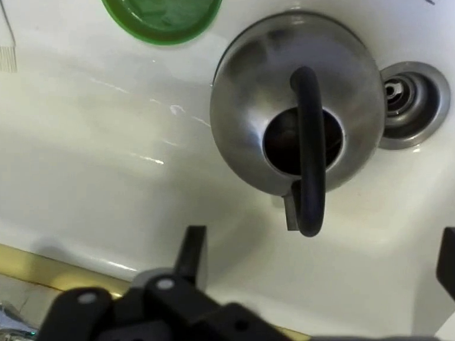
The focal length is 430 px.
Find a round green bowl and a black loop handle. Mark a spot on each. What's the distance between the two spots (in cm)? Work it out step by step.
Round green bowl: at (164, 11), depth ≈ 46.6 cm
Black loop handle: at (309, 188), depth ≈ 34.2 cm
Offset across the image ≈ 23.6 cm
Depth offset = 46.6 - 34.2 = 12.4 cm
Total distance = √(offset across the image² + depth offset²) = √(23.6² + 12.4²) = 26.7 cm
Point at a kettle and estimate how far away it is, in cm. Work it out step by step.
Location: (277, 82)
Opposite edges: (245, 181), (347, 30)
Span in pixels = √((347 - 245)² + (181 - 30)²) = 182 px
Real span ≈ 18.8 cm
Depth = focal length × real span / span in pixels = 430 × 18.8 / 182 = 44.4 cm
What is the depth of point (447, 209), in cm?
54.5
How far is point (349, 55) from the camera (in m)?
0.412
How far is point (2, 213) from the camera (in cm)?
45.3
